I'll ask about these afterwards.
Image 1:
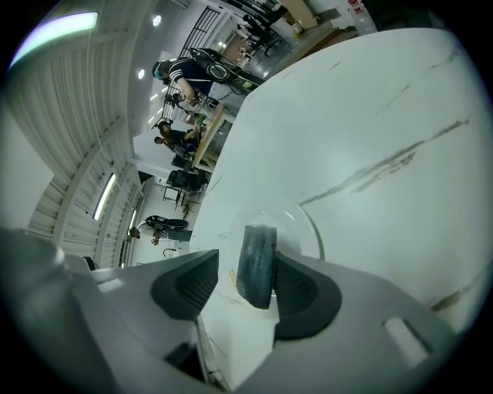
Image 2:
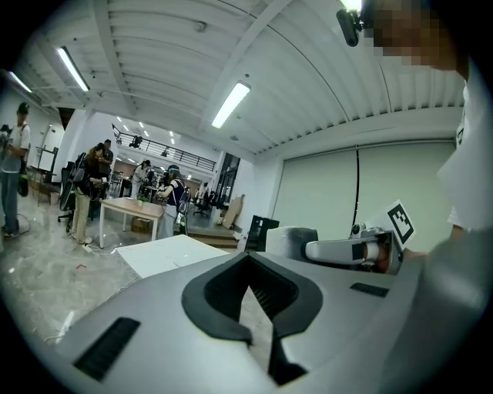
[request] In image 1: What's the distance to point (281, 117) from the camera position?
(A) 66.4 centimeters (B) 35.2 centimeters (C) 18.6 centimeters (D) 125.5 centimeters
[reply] (C) 18.6 centimeters
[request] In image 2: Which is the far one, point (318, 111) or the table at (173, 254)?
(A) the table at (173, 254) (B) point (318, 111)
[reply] (B) point (318, 111)
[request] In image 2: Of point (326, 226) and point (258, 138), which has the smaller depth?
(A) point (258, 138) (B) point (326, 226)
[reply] (B) point (326, 226)
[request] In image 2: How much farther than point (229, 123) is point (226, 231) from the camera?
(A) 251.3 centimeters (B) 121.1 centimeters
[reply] (B) 121.1 centimeters
